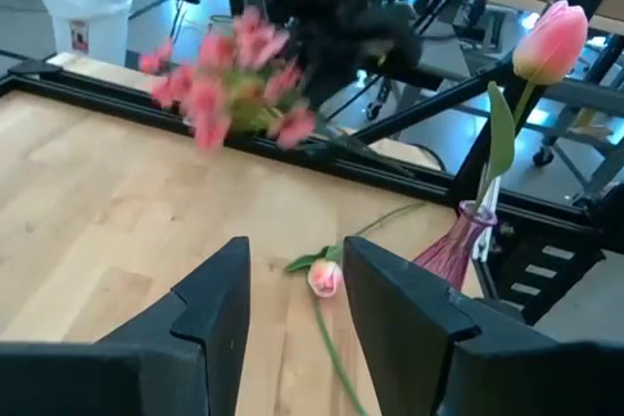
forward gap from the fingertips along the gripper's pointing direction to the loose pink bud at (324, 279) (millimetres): 303
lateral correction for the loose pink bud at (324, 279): right
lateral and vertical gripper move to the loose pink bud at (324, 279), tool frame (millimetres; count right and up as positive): [62, -196]
